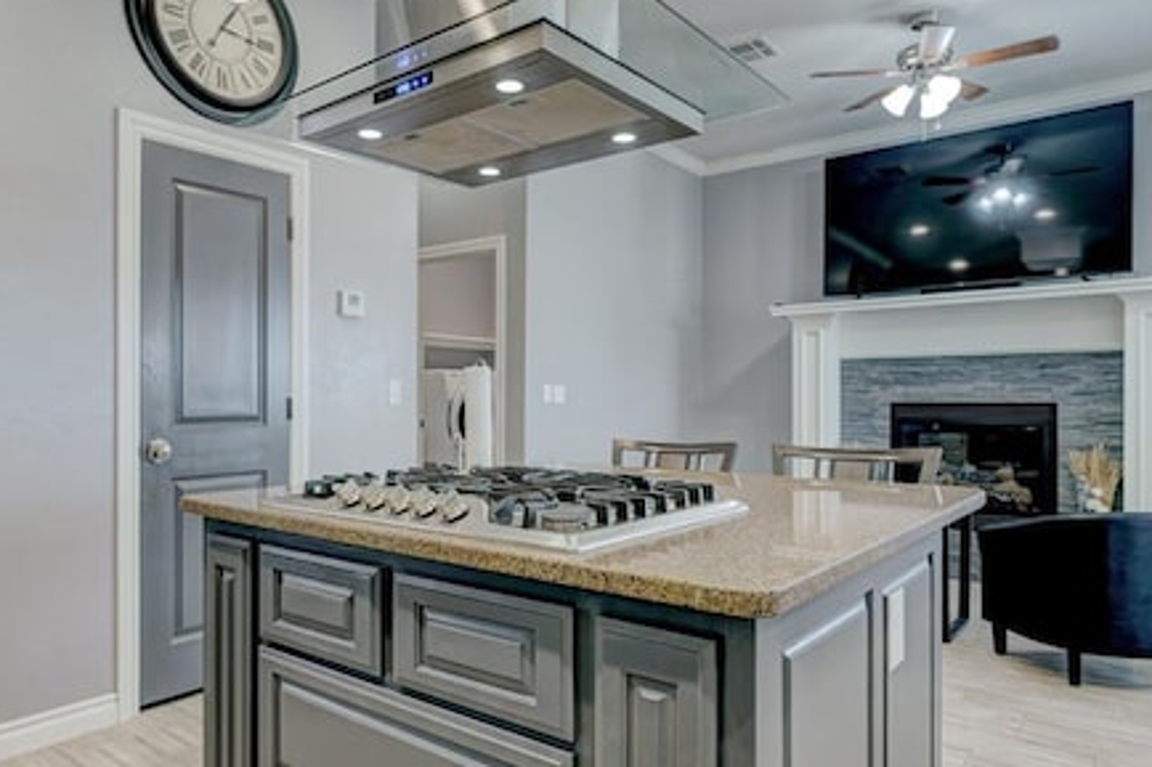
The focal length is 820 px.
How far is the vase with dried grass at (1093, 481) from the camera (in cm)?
452.3
